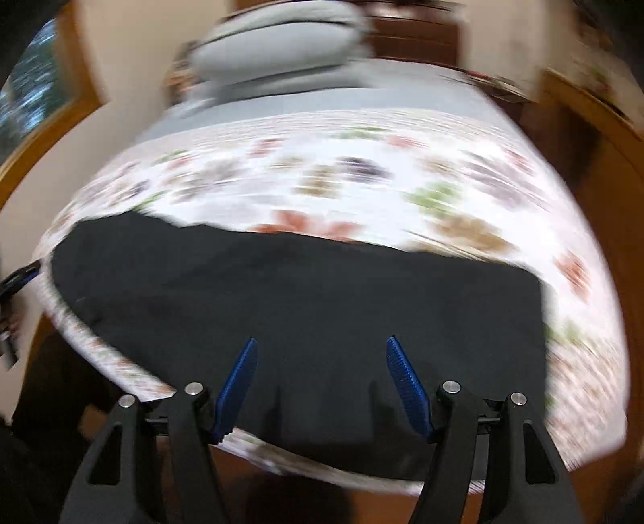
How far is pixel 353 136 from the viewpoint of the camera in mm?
457

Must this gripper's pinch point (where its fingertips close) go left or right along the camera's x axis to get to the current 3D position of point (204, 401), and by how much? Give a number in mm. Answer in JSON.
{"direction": "left", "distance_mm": 42}

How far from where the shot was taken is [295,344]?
0.208 meters

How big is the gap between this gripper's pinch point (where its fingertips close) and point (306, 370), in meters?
0.078

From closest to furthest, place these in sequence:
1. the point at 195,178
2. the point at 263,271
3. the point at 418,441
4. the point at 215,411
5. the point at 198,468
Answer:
the point at 198,468, the point at 215,411, the point at 418,441, the point at 263,271, the point at 195,178

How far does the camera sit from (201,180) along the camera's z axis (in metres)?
0.465

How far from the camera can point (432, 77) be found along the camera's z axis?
85.0 cm

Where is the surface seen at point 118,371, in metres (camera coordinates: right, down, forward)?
(-0.251, 0.120, 0.215)

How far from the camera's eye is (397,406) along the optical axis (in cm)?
16.5

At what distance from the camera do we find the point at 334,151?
42.0 cm

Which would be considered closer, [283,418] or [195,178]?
[283,418]

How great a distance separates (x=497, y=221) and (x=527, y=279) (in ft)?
0.320

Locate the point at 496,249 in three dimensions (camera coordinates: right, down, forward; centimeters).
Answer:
(21.1, -3.1, 24.0)

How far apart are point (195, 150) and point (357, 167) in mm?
503

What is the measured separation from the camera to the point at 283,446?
0.161 metres

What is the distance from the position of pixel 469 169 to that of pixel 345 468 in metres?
0.447

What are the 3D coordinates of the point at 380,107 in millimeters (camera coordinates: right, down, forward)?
(169, -472, 568)

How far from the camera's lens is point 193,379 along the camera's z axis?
0.198m

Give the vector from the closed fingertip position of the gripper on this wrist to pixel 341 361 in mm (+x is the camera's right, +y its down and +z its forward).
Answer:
(16, 34, 65)

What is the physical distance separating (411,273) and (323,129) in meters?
0.437

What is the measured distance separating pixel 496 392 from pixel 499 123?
2.547 ft

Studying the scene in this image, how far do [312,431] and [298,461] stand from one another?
0.097 ft

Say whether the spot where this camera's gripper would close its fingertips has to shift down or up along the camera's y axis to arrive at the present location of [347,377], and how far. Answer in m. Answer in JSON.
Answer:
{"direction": "down", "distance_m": 0.045}

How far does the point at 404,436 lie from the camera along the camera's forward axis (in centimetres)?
15.0

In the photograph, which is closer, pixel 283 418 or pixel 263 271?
pixel 283 418

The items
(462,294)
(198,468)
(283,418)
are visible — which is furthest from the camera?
(462,294)

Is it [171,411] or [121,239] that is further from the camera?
[121,239]
